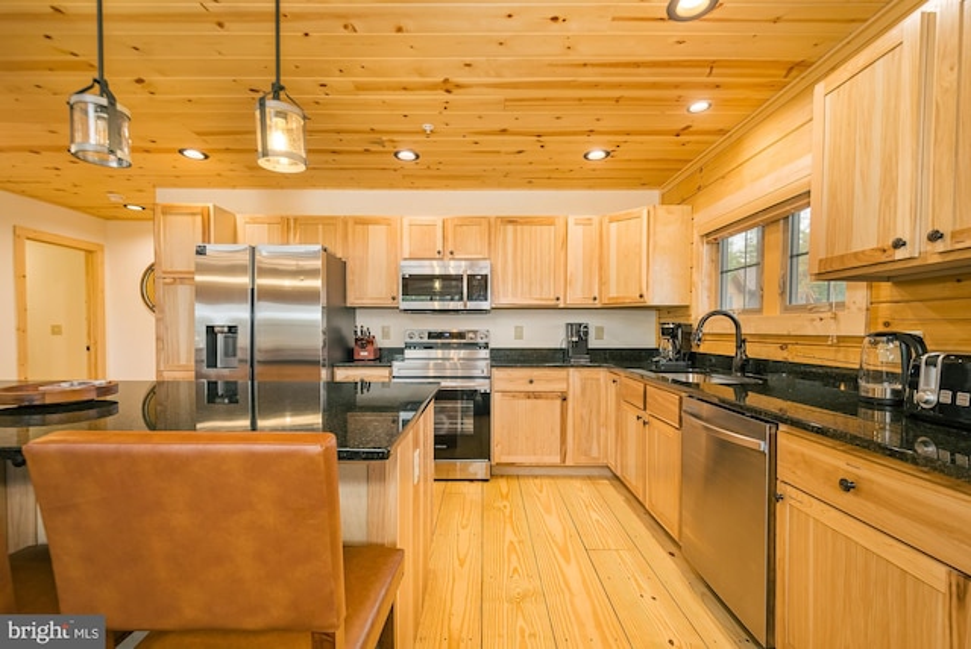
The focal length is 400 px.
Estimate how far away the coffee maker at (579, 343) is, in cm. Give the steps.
Edge pixels: (577, 322), (578, 363)
Physical span ≈ 36.1 cm
Apparent span = √((578 - 577)² + (363 - 322)²) = 41 px
Depth = focal length · physical span / apparent span = 400 · 36.1 / 41 = 352.2 cm
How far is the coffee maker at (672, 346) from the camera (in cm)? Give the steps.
Edge pixels: (672, 322), (672, 370)
Physical span ≈ 35.7 cm
Apparent span = 370 - 322 = 48 px
Depth = focal length · physical span / apparent span = 400 · 35.7 / 48 = 297.5 cm
